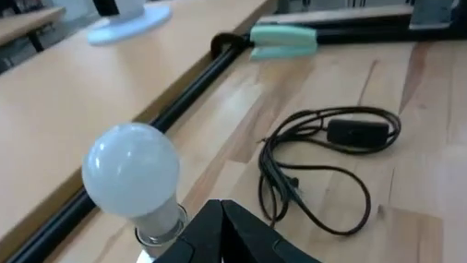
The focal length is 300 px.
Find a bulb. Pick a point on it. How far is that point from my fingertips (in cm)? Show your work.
Where the fingertips would meet: pixel (221, 212), depth ≈ 11.0 cm
Bulb: pixel (132, 175), depth ≈ 17.4 cm
Forward = object depth - fingertip depth = 17.4 - 11.0 = 6.4 cm
Right of the fingertips ≈ -4.6 cm
Down from the fingertips ≈ -1.0 cm
Straight-line distance = sqrt(forward^2 + right^2 + down^2) = sqrt(6.4^2 + (-4.6)^2 + (-1.0)^2) = 7.9 cm
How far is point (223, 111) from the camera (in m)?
0.46
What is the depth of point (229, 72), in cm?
55.5
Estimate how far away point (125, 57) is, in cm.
76.8
